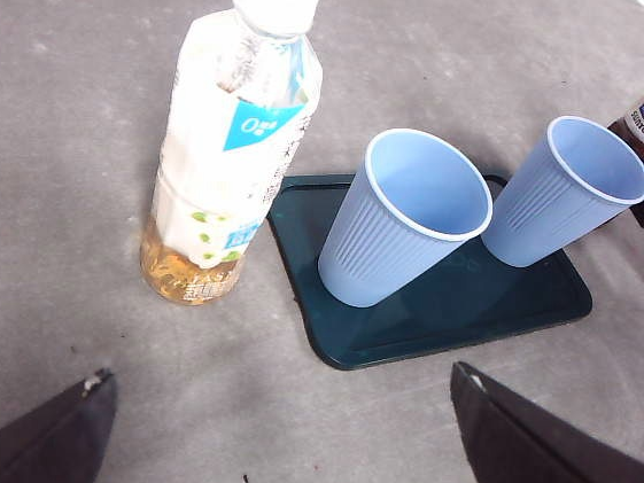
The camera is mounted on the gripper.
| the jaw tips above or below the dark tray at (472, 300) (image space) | below |
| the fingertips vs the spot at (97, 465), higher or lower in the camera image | higher |
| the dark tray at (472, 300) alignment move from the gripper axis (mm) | right 145, down 104 |
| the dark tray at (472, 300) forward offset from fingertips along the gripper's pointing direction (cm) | 26.6 |
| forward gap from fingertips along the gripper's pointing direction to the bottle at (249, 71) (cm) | 10.8 |
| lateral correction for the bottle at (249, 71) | left |
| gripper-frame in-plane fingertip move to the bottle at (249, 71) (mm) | left 15, up 67 |
